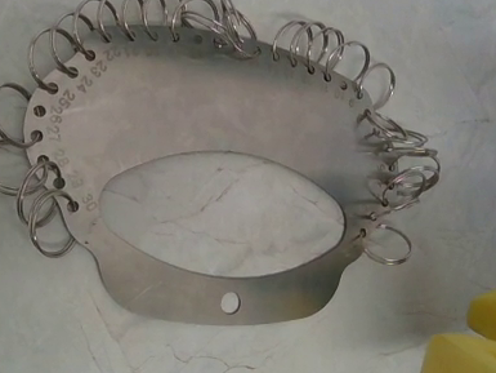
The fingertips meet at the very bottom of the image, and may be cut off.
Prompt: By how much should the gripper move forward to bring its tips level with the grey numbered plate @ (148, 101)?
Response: 12.2 cm

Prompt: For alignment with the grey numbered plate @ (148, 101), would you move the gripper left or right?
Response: left

